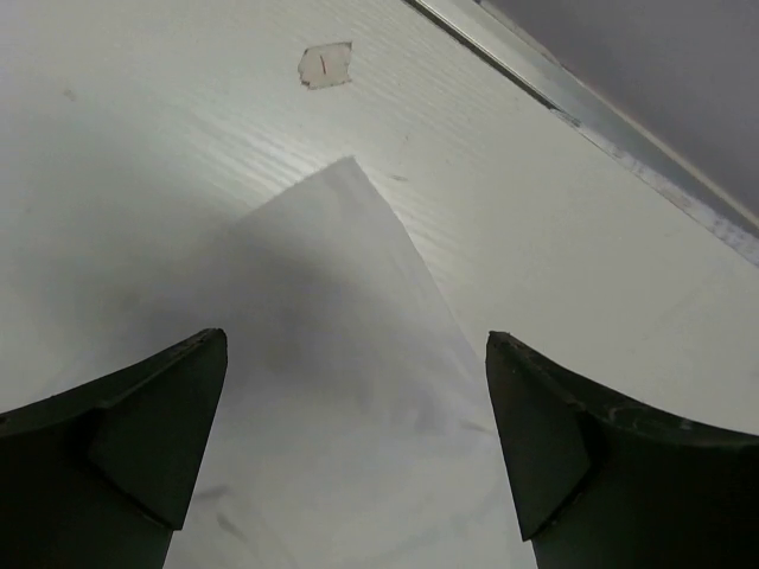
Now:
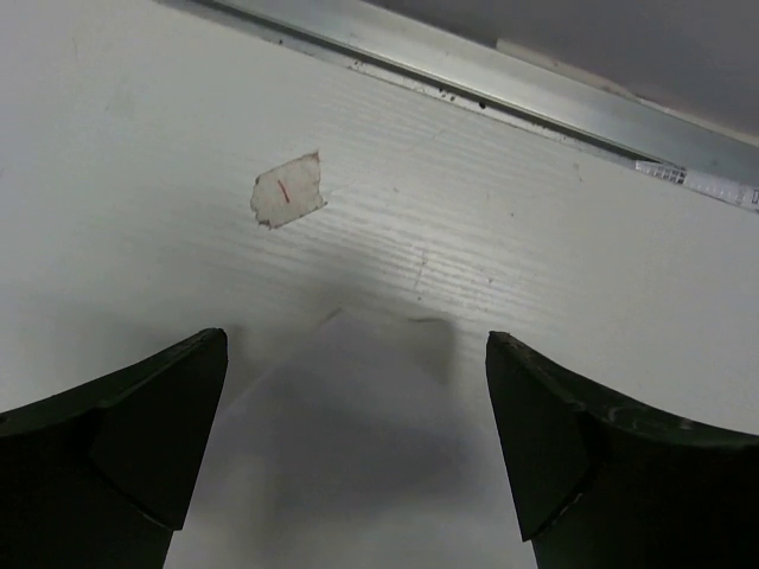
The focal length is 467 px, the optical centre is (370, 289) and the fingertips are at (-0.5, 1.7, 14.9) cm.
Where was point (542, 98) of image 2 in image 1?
[503, 50]
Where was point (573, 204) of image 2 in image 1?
[509, 125]
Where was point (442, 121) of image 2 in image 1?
[438, 44]
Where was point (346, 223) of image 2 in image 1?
[361, 99]
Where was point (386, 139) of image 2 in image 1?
[398, 46]
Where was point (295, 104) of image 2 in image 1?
[342, 4]
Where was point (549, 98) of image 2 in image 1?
[507, 51]
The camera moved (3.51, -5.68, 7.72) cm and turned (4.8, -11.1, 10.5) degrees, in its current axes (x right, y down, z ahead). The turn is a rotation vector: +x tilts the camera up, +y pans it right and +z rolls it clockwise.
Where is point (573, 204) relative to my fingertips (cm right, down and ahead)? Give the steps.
In image 1: (509, 125)
Lens distortion: small
With the camera's turn undone = (509, 125) rotated by (-4.8, 11.1, -10.5) degrees = (577, 126)
Parallax in y = 126 - 204 = -78 px
Pixels from centre = 126 - 289 = -163 px
Depth = (focal length * move down - pixels from centre * move ahead) / parallax = (467 * (-5.68) - (-163) * 7.72) / (-78) = (-2652.56 - (-1258.36)) / (-78) = -1394.2 / (-78) = 17.9 cm
Right of the camera = (x - centre x) * depth / focal length = (573 - 370) * 17.9 / 467 = 7.8 cm
Down from the camera = (y - centre y) * depth / focal length = (204 - 289) * 17.9 / 467 = -3.3 cm
Offset = (right, down, depth) - fingertips = (7.8, -3.3, 17.9) - (-0.5, 1.7, 14.9) = (8.3, -5.0, 3.0) cm
Would the fingertips close on that exact spot? no
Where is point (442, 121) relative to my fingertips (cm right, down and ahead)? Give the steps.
In image 1: (438, 44)
Lens distortion: small
With the camera's turn undone = (438, 44) rotated by (-4.8, 11.1, -10.5) degrees = (486, 67)
Parallax in y = 67 - 121 = -54 px
Pixels from centre = 67 - 289 = -222 px
Depth = (focal length * move down - pixels from centre * move ahead) / parallax = (467 * (-5.68) - (-222) * 7.72) / (-54) = (-2652.56 - (-1713.84)) / (-54) = -938.72 / (-54) = 17.4 cm
Right of the camera = (x - centre x) * depth / focal length = (442 - 370) * 17.4 / 467 = 2.7 cm
Down from the camera = (y - centre y) * depth / focal length = (121 - 289) * 17.4 / 467 = -6.3 cm
Offset = (right, down, depth) - fingertips = (2.7, -6.3, 17.4) - (-0.5, 1.7, 14.9) = (3.2, -8.0, 2.5) cm
Would the fingertips close on that exact spot? no
